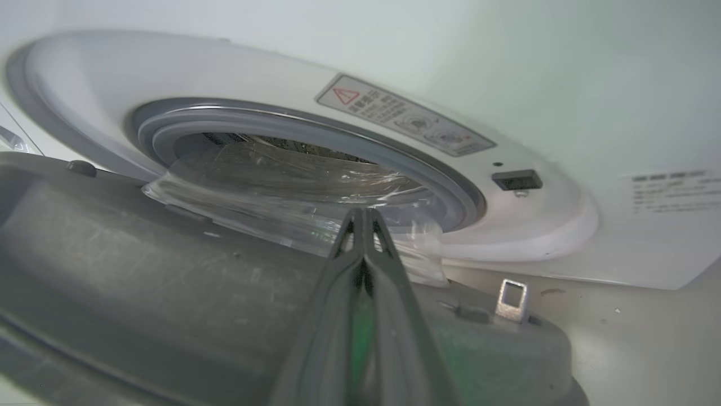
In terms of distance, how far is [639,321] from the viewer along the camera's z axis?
16.75 inches

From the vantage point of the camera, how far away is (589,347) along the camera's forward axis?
45.9 centimetres

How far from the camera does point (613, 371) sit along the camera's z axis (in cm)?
42.7

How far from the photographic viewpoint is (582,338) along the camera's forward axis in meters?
0.471

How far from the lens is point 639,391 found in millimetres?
398

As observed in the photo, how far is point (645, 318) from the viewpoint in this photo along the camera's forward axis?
16.56 inches

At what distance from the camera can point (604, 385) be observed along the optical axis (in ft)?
1.408
